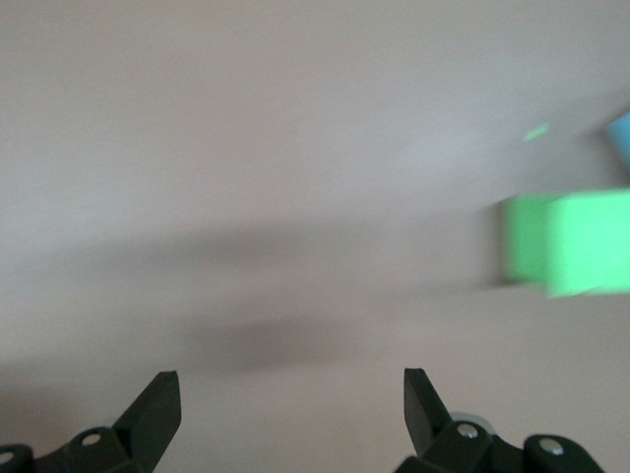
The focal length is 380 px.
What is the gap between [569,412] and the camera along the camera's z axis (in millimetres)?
297

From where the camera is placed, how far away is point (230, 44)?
0.273 m

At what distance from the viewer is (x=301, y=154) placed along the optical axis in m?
0.281

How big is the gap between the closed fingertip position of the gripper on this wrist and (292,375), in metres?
0.145

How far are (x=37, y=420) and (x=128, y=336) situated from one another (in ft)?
0.353

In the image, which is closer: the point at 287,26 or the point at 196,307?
the point at 287,26

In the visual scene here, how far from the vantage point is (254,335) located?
29.7 cm

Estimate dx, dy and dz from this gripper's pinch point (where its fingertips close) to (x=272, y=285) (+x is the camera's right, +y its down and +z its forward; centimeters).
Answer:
(-2.4, -2.4, 12.9)

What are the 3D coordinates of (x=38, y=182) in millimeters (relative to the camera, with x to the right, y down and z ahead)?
(-213, -42, 289)

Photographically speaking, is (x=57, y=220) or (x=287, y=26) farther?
(x=57, y=220)

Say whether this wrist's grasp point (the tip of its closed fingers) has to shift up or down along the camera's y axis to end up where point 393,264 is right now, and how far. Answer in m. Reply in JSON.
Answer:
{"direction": "up", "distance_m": 0.040}

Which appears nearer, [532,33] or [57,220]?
[532,33]

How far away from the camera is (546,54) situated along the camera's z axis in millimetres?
268

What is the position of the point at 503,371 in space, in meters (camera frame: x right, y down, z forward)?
(0.145, 0.103, 0.295)

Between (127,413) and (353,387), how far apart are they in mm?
212

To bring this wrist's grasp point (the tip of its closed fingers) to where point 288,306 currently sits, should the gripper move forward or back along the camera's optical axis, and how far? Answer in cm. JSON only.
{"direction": "forward", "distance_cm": 13.0}

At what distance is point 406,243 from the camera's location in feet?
0.939

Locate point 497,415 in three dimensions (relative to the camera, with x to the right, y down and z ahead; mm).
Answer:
(143, 140, 299)

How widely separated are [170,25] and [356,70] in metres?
0.139

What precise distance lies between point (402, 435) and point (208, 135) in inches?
10.93

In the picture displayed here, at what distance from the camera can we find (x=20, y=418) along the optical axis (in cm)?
31.0

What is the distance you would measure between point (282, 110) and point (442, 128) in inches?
4.63

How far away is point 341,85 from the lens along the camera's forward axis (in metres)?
0.275

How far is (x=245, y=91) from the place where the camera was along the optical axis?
27.7cm

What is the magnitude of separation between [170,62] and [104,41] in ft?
0.166
